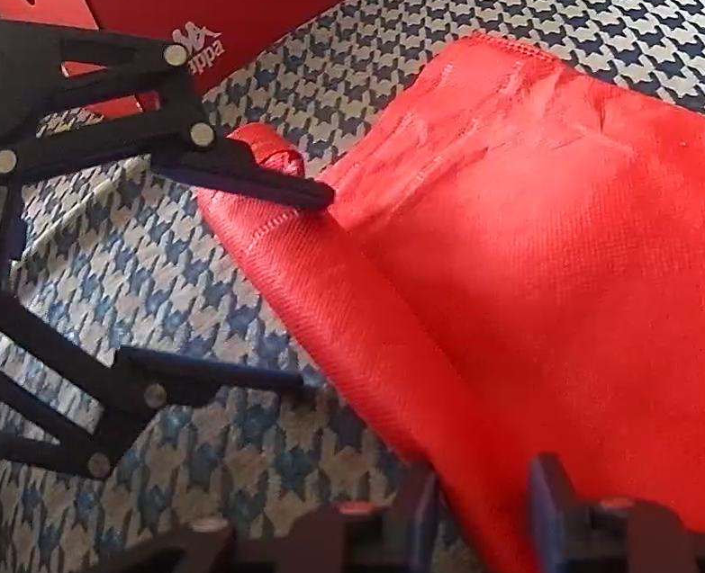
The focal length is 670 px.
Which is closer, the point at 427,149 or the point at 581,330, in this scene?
the point at 581,330

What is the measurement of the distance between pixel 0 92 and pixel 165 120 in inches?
2.14

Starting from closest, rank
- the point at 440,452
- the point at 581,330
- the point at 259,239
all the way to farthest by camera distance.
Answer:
1. the point at 440,452
2. the point at 581,330
3. the point at 259,239

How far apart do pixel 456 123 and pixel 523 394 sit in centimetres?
12.6

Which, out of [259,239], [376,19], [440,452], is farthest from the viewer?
[376,19]

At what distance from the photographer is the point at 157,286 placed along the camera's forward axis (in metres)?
0.30

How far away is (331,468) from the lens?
0.20 metres

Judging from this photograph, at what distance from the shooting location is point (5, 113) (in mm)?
178

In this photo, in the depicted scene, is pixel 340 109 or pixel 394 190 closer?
pixel 394 190

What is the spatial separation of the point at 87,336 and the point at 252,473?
13.0cm

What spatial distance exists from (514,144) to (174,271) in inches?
6.35

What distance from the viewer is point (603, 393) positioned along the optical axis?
0.17m

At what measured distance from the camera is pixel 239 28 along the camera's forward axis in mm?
425

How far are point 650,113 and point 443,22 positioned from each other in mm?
225

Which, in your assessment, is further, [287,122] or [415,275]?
[287,122]

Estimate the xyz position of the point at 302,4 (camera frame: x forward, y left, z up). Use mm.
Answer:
(453, 43, 201)

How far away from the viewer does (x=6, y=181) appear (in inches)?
7.06

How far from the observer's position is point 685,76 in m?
0.27

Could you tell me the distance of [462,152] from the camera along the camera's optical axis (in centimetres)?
24.9

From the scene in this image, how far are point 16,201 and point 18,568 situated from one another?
0.431 ft

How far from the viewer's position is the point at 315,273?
20.6cm

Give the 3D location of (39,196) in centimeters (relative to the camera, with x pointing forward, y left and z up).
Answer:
(41.6, 21.4, 6.1)

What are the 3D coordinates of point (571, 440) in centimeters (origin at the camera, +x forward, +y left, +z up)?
(16.5, -5.6, -4.0)
